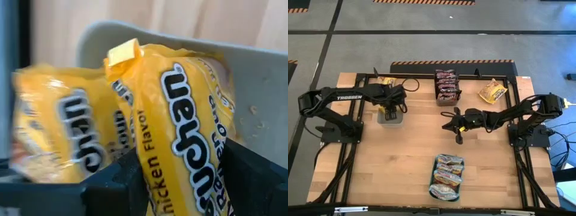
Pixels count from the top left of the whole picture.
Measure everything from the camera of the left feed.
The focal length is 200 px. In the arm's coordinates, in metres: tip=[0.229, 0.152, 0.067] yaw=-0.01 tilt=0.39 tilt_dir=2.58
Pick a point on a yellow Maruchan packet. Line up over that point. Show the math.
Yellow Maruchan packet: at (178, 120)
Spot straight below the gripper: (186, 143)
Gap right in the image ≈ 0.005 m (measured parallel to the ground, though from here the point appears left of the landing spot)
Gap up in the image ≈ 0.019 m
Image right, in the arm's axes = (cos(yaw), sin(yaw)) = (cos(-0.01), sin(-0.01)) = (1.000, -0.010)
Image up, in the arm's axes = (-sin(yaw), cos(yaw)) = (0.010, 1.000)
Move = gap right * image right + gap up * image up = 0.005 * (1.000, -0.010) + 0.019 * (0.010, 1.000) = (0.005, 0.019) m
New position = tip + move = (0.229, 0.152) + (0.005, 0.019) = (0.234, 0.171) m
Distance to move = sqrt(0.005^2 + 0.019^2) = 0.01965 m
Lined up to begin with (within 0.02 m)? 0.01965 < 0.02, so yes
